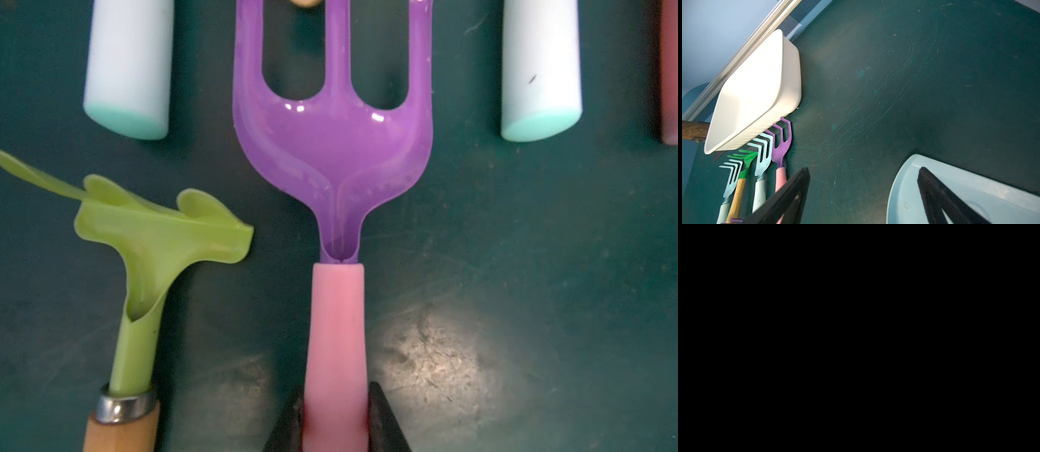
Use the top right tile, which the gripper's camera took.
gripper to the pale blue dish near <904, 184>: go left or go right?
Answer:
right
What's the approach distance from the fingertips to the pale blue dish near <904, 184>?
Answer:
47 millimeters
